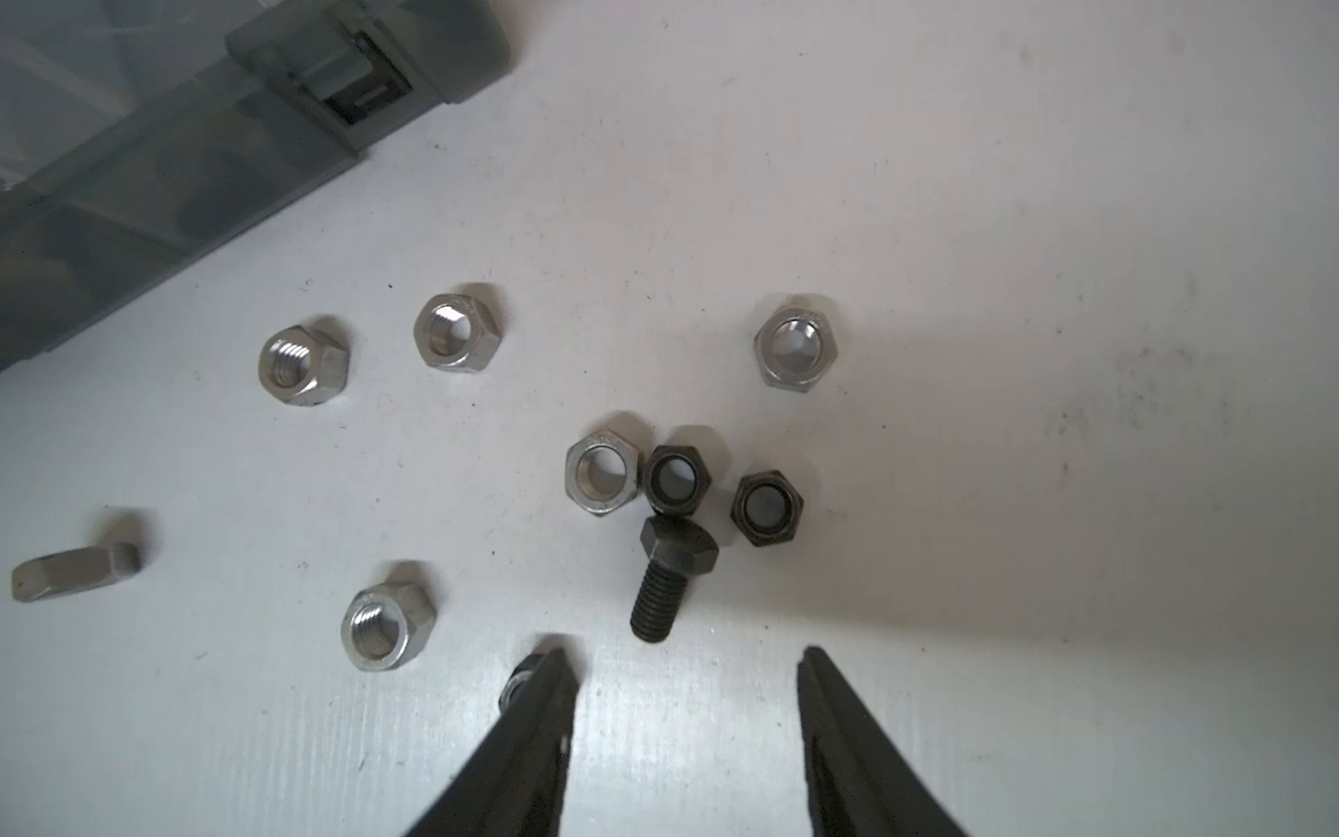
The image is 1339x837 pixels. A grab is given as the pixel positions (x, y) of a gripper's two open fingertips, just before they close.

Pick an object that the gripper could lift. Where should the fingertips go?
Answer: [[726, 425], [807, 589]]

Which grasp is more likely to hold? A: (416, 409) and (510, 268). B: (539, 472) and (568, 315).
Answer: A

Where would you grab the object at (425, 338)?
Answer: [[433, 402], [494, 276]]

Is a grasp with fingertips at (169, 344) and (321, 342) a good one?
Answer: No

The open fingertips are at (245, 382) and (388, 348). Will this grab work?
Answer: Yes

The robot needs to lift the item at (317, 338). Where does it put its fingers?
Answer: [[296, 437], [335, 305]]

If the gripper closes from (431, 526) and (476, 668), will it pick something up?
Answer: No

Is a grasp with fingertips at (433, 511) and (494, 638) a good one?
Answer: No

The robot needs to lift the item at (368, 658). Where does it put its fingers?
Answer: [[377, 551], [418, 693]]

